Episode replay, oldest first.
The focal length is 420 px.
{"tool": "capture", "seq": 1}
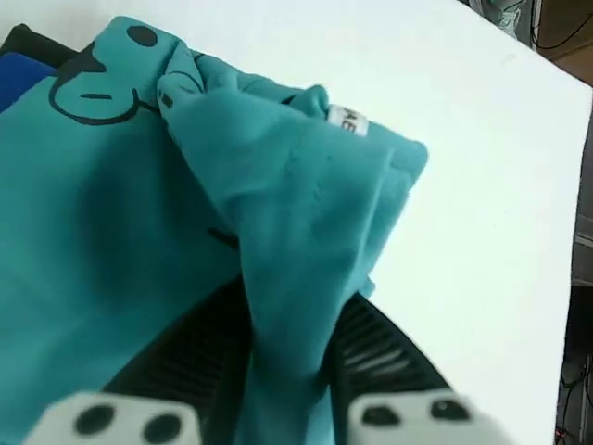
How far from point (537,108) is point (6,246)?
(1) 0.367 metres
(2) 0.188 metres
(1)
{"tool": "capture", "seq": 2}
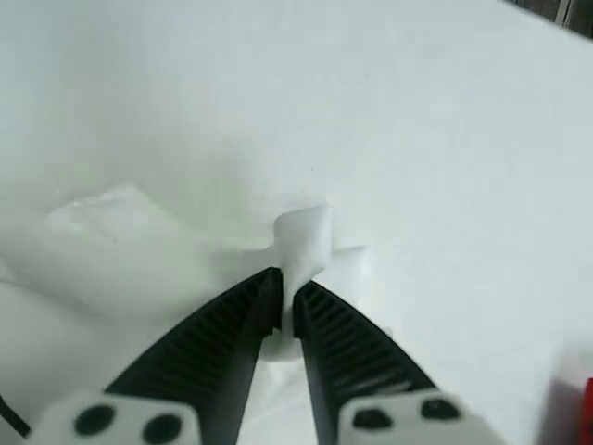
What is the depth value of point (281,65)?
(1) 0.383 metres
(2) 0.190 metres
(2)
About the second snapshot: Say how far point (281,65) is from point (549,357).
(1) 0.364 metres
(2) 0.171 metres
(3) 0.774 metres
(2)
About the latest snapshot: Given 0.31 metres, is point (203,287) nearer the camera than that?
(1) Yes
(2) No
(1)
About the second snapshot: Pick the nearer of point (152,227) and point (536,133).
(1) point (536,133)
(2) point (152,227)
(2)
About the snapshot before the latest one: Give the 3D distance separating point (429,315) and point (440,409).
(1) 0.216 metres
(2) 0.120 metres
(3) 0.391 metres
(1)
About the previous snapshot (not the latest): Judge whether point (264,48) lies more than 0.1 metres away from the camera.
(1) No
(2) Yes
(2)
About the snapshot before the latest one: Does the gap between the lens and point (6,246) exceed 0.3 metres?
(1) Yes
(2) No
(2)
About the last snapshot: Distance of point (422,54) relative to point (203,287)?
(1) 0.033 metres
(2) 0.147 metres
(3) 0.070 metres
(2)
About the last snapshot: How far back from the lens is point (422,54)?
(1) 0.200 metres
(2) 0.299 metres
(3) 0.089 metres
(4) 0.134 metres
(1)
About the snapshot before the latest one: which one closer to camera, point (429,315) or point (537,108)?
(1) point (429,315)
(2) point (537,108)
(1)
